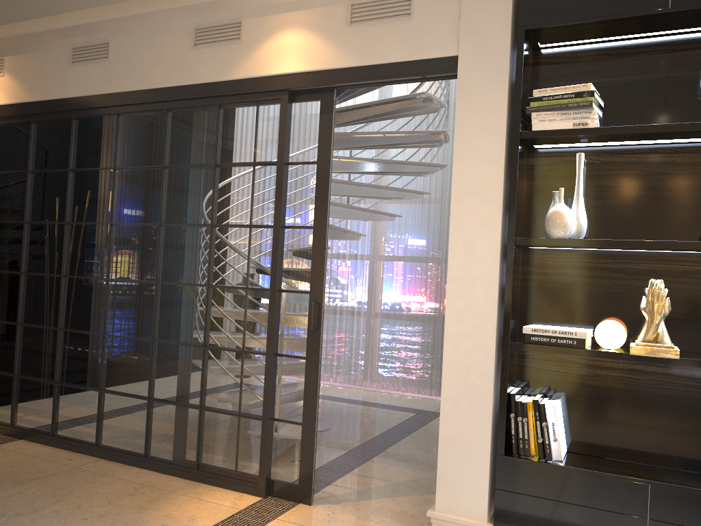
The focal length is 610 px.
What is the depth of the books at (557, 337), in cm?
269.2
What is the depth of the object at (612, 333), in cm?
258.6
